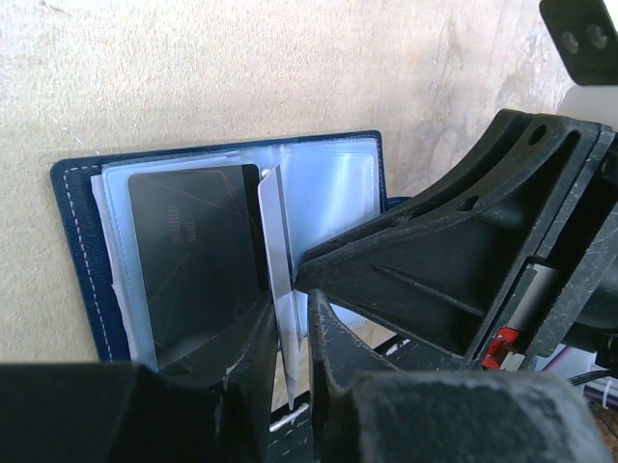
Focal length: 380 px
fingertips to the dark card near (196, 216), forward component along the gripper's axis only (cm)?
The axial distance from the jaws to the dark card near (196, 216) is 2.2 centimeters.
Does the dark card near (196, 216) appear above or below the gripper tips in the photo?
The dark card near (196, 216) appears above the gripper tips in the photo.
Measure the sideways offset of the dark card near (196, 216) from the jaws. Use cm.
The side offset from the fingertips to the dark card near (196, 216) works out to 3.7 centimeters to the left.
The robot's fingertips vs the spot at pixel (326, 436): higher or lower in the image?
The robot's fingertips are higher in the image.
